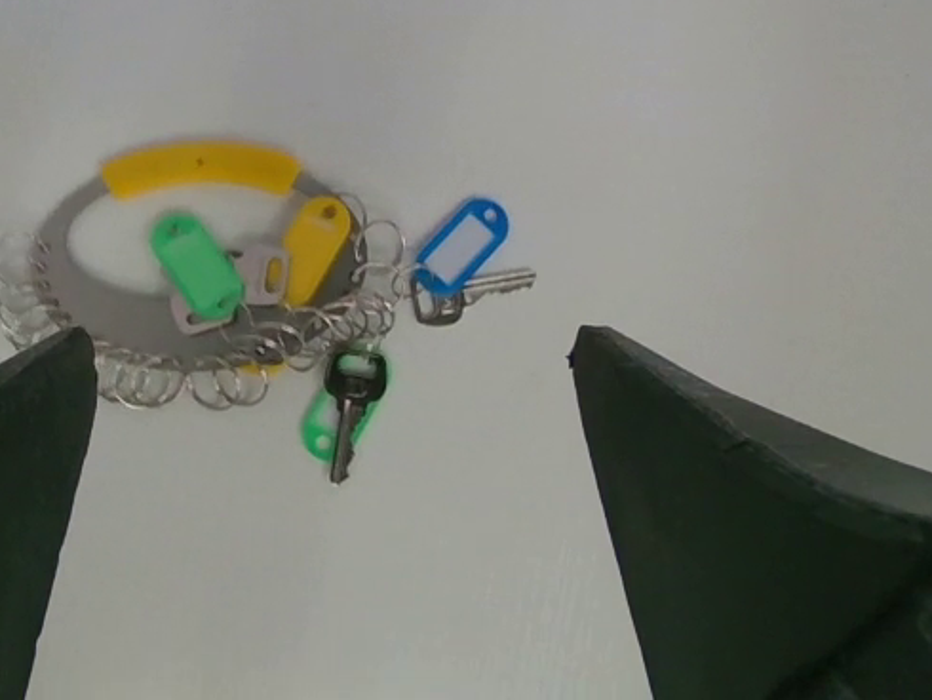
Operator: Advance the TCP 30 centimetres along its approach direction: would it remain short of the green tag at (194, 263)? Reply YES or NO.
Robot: NO
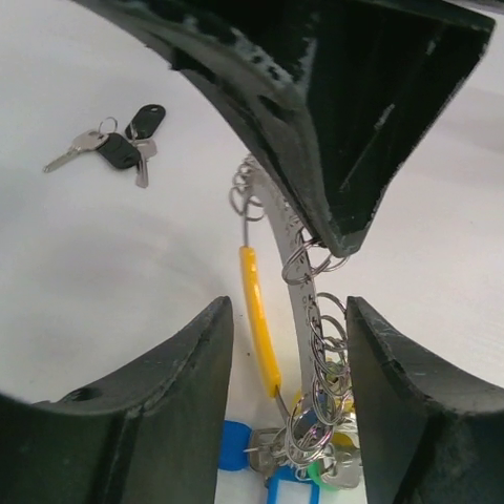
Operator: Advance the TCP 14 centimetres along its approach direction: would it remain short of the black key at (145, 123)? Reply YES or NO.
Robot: YES
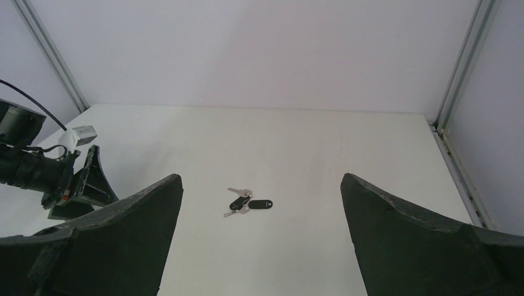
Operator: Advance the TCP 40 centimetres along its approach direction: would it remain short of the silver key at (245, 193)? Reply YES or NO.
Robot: NO
